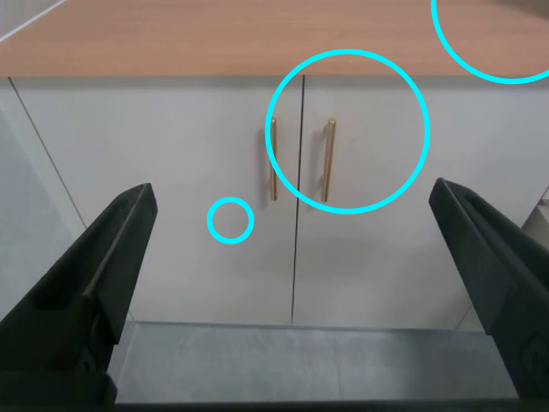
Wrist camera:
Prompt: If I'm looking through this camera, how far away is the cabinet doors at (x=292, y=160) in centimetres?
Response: 56.4

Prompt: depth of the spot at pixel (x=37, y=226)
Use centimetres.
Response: 60.6

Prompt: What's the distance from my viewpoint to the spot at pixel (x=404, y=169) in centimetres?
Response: 57.2

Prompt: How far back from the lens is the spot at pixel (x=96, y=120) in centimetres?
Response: 52.4

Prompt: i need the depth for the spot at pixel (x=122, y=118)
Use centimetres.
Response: 52.0

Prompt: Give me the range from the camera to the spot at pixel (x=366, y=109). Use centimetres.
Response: 49.9

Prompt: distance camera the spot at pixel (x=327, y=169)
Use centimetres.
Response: 54.3

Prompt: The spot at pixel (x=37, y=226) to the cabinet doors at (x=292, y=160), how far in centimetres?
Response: 42.8

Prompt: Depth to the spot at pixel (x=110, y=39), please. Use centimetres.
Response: 52.8

